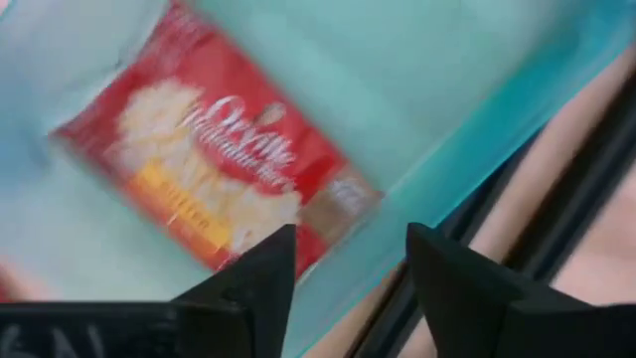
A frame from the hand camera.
gripper-frame offset to the popcorn bag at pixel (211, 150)? Give it in inches. Use signs: + is right and up and forward.
=> -3.0, 0.2, 3.5
